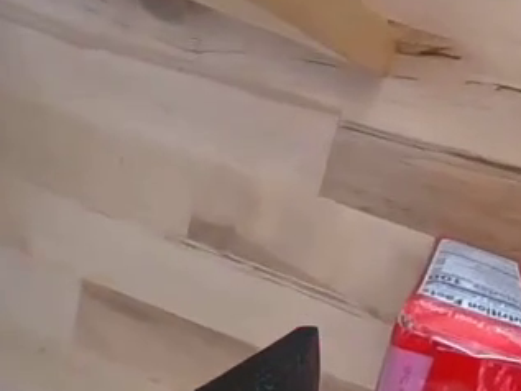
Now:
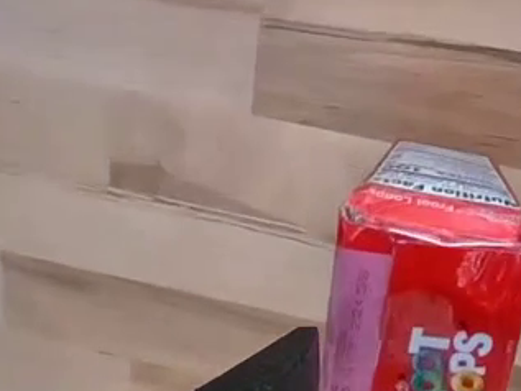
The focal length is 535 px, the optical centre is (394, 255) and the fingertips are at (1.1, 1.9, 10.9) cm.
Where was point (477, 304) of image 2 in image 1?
out of view
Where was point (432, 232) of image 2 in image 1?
[464, 343]
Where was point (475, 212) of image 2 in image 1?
[500, 330]
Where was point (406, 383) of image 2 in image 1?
out of view
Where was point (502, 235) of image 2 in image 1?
[519, 353]
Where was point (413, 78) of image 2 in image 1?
[460, 185]
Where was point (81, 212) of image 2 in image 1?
[158, 256]
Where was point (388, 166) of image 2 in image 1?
[434, 275]
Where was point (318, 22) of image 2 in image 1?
[386, 129]
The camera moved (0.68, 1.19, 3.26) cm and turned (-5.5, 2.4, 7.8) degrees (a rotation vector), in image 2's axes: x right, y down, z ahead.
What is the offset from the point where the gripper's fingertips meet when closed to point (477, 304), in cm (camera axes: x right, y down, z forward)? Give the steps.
Same point in image 1: out of view, so can't triangulate
Depth ≈ 10.8 cm
Right of the camera = (x - centre x) × depth / focal length = (477 - 394) × 10.8 / 535 = 1.7 cm
Down from the camera = (y - centre y) × depth / focal length = (304 - 255) × 10.8 / 535 = 1.0 cm
From the fingertips = (right, down, depth) - fingertips = (1.7, 1.0, 10.8) - (1.1, 1.9, 10.9) = (0.6, -0.9, -0.1) cm
If I closed now, would that point be between the fingertips? yes
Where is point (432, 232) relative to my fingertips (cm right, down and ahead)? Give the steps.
Same point in image 1: (464, 343)
Lens distortion: small
Without the rotation = (464, 343) rotated by (5.5, -2.4, -7.8) degrees = (448, 282)
Shift in y = 282 - 232 = 50 px
Pixels from centre = 282 - 255 = 27 px
Depth = (focal length × move down - pixels from centre × move ahead) / shift = (535 × 1.19 - 27 × 3.26) / 50 = (636.65 - 88.02) / 50 = 548.63 / 50 = 11.0 cm
Right of the camera = (x - centre x) × depth / focal length = (432 - 394) × 11.0 / 535 = 0.8 cm
Down from the camera = (y - centre y) × depth / focal length = (232 - 255) × 11.0 / 535 = -0.5 cm
From the fingertips = (right, down, depth) - fingertips = (0.8, -0.5, 11.0) - (1.1, 1.9, 10.9) = (-0.3, -2.4, 0.1) cm
If I closed now, would that point be between the fingertips? no
